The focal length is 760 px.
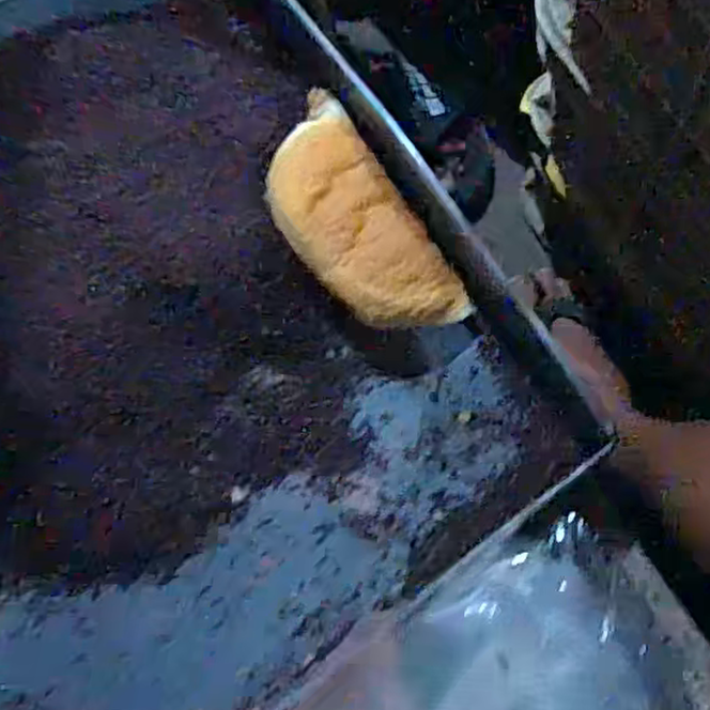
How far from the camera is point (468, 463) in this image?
48.4 centimetres

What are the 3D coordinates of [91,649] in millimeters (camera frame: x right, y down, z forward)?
(-158, 185, 492)

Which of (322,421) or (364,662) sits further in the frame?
(322,421)

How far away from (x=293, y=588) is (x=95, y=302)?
0.23m

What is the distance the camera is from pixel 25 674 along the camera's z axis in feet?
1.60

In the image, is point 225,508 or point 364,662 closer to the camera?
point 364,662

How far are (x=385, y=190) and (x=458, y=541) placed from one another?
227mm

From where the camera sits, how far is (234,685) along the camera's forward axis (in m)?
0.47

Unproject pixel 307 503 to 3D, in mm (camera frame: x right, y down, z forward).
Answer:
(-27, 97, 491)

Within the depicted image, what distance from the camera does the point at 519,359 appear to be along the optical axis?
0.49 metres

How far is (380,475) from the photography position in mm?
486

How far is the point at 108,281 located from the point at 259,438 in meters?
0.15

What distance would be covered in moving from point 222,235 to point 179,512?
205mm

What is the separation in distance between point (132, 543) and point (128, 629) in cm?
5.3

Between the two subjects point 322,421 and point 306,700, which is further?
point 322,421

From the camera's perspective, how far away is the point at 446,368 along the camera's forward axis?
495 mm

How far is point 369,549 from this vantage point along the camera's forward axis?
475 mm

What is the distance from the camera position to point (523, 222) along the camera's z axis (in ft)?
2.48

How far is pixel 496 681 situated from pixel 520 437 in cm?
15.2

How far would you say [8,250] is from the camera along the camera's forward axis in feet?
1.70

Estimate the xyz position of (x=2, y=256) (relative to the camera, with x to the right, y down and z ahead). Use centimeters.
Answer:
(-20.9, -5.7, 51.4)
